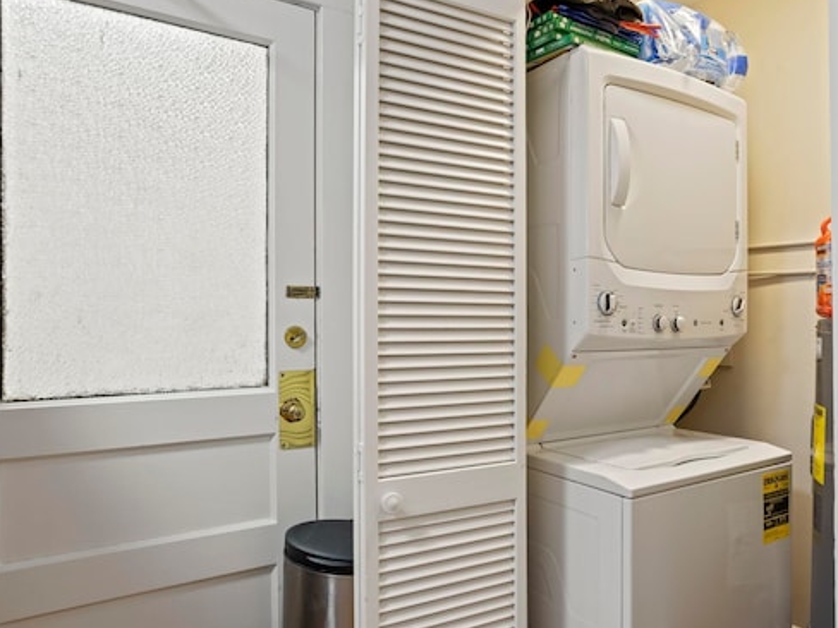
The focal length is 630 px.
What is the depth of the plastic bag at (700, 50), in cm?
197.3
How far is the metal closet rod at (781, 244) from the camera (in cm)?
230.3
